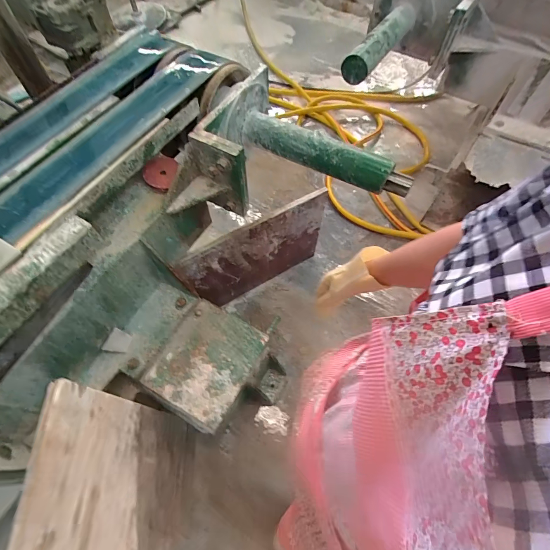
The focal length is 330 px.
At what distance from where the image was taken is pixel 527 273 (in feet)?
0.584

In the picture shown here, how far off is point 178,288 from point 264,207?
837 mm

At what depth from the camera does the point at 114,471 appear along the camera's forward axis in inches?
24.17

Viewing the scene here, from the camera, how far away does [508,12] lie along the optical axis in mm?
1035

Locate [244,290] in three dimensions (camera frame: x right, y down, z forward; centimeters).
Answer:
(-12.4, 6.1, 131.9)

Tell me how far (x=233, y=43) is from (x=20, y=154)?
2174 mm

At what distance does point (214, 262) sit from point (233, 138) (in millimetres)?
385

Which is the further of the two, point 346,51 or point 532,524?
point 346,51

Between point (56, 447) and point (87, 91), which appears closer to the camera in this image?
point (56, 447)

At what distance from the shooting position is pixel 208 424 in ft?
2.556

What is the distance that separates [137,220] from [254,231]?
0.377m

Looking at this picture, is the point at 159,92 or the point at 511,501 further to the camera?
the point at 159,92

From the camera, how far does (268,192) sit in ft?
5.286

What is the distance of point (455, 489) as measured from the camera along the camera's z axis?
16.6 centimetres

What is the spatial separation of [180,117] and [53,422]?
621 mm

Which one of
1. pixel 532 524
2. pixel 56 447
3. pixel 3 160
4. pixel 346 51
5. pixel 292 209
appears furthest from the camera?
pixel 346 51

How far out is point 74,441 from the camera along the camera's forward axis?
0.517 m

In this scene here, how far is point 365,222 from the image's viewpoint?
59.98 inches

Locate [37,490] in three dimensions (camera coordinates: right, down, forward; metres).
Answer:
(-0.326, 0.297, 0.440)

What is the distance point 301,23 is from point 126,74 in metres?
1.960

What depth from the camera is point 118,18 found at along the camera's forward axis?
2.045 meters

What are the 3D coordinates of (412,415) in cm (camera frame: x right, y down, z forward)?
(8.9, 9.1, 21.2)

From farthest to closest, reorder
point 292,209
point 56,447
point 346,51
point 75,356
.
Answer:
point 346,51
point 292,209
point 75,356
point 56,447
